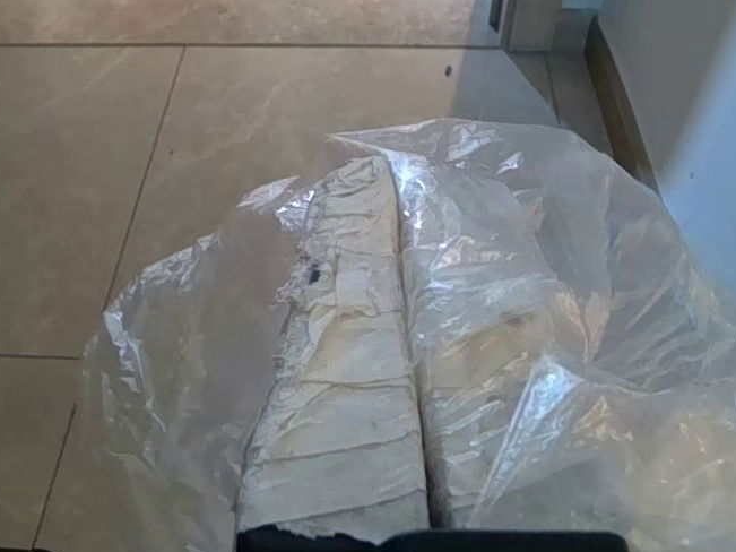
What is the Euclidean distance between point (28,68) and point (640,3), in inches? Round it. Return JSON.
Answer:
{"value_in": 38}
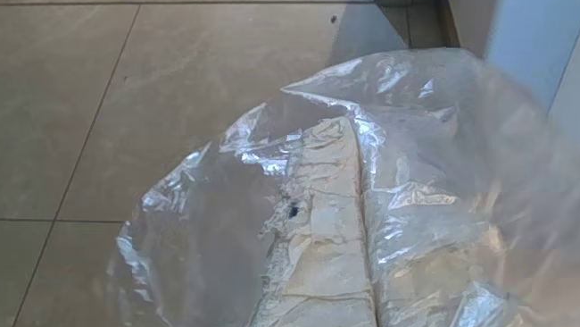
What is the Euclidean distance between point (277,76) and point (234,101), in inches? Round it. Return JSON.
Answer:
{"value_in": 4}
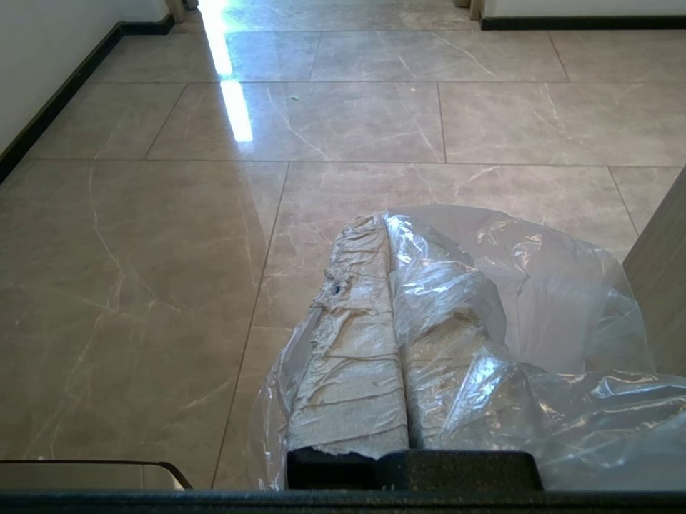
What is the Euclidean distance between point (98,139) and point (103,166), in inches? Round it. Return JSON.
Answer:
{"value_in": 6}
